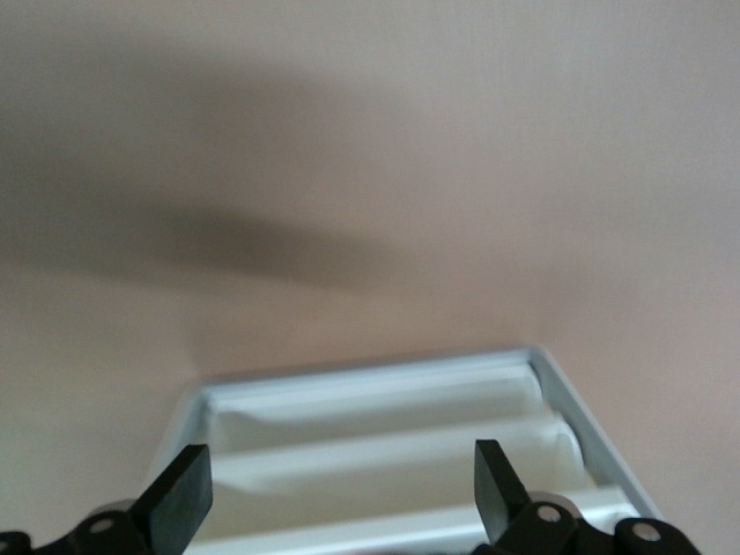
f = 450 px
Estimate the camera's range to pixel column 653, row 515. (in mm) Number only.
226

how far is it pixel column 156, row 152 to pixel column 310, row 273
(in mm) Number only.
123

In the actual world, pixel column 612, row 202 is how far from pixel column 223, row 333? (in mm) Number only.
296

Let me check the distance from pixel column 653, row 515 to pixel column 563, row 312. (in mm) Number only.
158

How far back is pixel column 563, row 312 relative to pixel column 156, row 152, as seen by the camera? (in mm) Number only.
81

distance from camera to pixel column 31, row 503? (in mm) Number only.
418

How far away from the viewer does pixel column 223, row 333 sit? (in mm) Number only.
340

